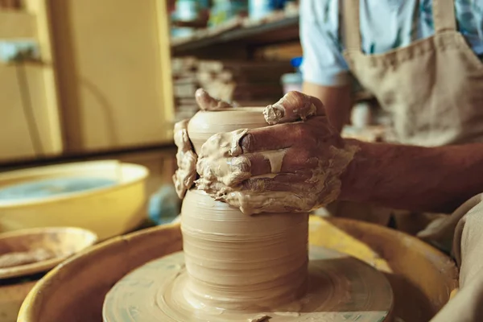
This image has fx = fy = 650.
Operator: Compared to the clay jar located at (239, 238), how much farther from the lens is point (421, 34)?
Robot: 20 cm
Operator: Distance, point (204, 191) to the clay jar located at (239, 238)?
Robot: 5 cm
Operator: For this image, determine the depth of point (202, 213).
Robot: 60 cm
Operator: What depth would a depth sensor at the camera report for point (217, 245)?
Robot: 60 cm
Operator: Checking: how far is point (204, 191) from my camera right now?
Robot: 60 cm
